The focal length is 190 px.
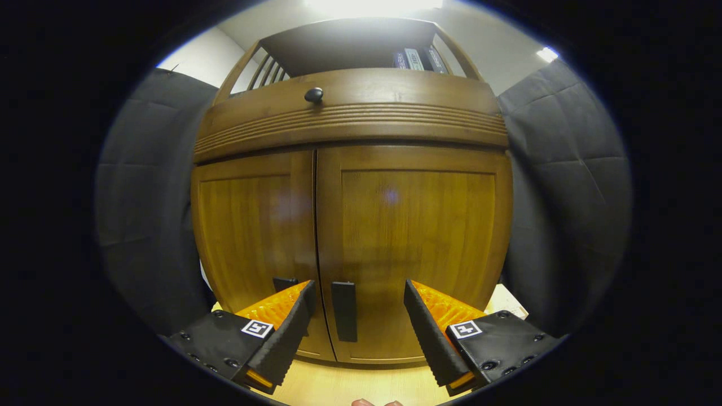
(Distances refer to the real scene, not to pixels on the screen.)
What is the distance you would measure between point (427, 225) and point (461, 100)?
0.212m

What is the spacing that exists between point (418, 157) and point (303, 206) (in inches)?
6.28

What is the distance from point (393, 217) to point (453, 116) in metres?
0.176

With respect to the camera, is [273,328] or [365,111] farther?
[365,111]

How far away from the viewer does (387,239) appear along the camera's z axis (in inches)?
8.51

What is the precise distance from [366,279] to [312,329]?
177 millimetres

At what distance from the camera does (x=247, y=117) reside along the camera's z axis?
0.698ft

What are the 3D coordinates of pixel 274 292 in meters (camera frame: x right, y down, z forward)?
(-0.145, 0.159, 0.242)

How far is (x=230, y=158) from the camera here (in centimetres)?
22.4

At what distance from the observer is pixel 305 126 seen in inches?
8.23

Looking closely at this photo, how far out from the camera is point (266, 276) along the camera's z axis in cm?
23.9

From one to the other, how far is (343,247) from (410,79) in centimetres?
28.5

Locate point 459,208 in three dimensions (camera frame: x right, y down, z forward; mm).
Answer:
(121, 2, 203)

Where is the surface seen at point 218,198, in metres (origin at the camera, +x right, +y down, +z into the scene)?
(-0.238, -0.017, 0.228)

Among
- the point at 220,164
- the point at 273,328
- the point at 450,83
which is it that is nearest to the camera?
the point at 273,328

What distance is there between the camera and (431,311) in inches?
3.66

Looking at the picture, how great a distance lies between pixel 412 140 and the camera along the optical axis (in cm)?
20.9

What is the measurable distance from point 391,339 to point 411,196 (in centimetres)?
28.4

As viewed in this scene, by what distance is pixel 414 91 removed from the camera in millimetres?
194

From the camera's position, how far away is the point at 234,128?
8.45 inches

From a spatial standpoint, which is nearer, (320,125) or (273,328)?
(273,328)

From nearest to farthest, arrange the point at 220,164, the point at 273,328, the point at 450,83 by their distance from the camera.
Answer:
1. the point at 273,328
2. the point at 450,83
3. the point at 220,164
